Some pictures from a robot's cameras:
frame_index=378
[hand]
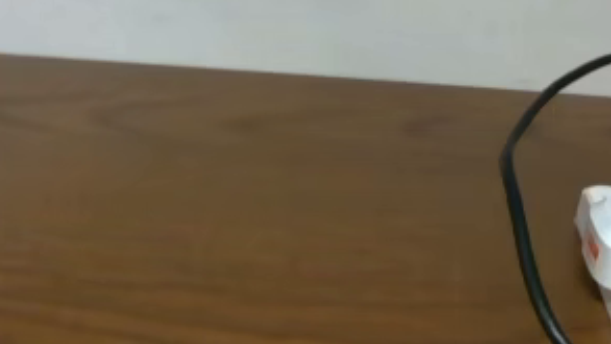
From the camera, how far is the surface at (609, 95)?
59cm
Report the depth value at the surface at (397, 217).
42cm
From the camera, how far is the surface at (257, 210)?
44cm
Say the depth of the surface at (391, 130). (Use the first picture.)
53cm
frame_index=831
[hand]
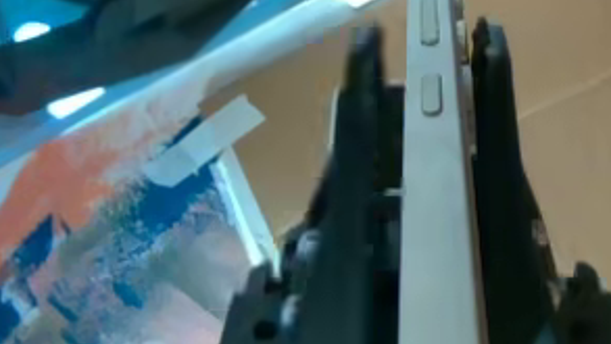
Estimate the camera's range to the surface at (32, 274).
104cm
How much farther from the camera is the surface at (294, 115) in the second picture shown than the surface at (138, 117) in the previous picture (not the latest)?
32cm
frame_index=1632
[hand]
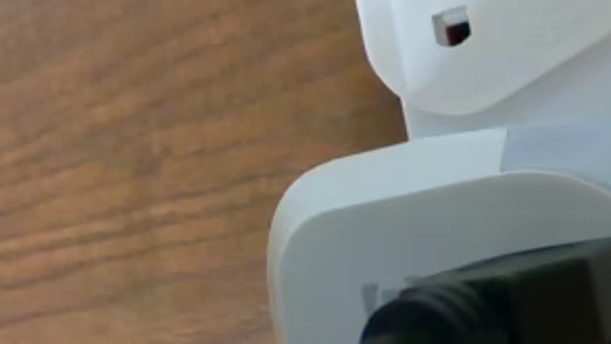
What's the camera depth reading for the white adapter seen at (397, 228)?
8cm
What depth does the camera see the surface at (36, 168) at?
21cm
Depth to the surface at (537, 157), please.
8cm
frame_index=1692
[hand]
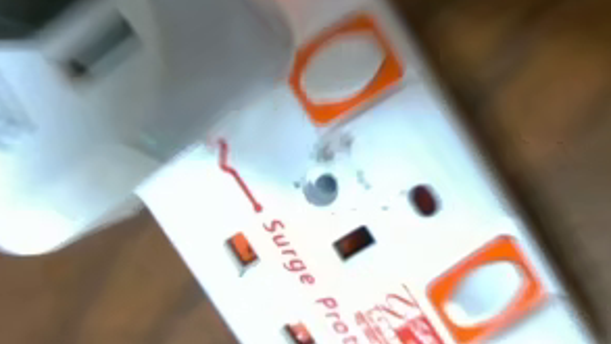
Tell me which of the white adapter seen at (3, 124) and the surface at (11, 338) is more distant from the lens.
The surface at (11, 338)
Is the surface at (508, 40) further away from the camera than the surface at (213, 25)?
Yes
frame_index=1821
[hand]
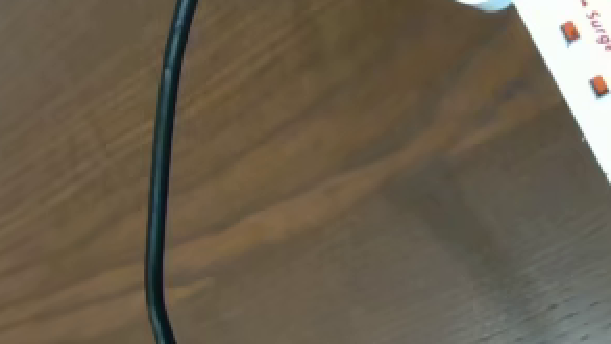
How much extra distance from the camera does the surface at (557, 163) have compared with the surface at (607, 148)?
3cm
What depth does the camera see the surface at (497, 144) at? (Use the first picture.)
50cm
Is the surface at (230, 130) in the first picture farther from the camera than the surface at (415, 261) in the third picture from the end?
Yes
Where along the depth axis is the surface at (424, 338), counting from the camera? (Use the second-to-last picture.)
14cm
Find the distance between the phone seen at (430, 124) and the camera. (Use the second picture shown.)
10cm
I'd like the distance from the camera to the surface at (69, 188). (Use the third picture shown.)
20cm
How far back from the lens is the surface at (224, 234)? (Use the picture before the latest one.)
15cm
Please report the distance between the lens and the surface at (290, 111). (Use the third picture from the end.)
16cm
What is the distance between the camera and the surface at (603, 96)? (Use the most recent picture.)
22cm
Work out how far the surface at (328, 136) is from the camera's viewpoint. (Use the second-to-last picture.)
14cm
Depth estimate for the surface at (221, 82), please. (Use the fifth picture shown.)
34cm
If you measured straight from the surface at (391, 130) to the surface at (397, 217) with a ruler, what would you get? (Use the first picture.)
12cm
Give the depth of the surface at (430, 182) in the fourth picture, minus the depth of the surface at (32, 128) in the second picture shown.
-86cm
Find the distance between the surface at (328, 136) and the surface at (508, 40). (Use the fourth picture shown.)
5cm
